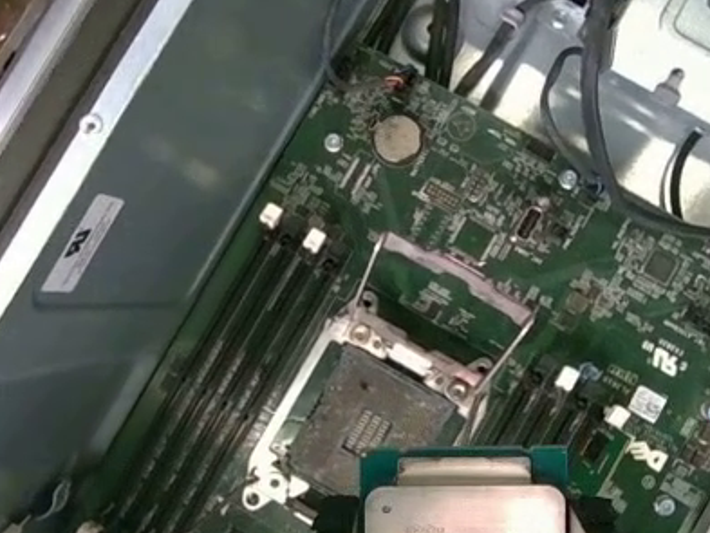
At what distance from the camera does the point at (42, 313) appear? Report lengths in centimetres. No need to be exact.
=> Depth: 20 centimetres.
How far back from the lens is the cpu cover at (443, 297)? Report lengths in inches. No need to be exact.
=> Maybe 12 inches.
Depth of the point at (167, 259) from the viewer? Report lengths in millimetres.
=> It's about 263 millimetres away.
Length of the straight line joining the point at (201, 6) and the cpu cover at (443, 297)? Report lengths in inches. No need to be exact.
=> They're about 7 inches apart.
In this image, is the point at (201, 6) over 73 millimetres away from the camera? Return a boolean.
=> true
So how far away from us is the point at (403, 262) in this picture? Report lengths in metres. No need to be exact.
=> I'd say 0.30 metres.
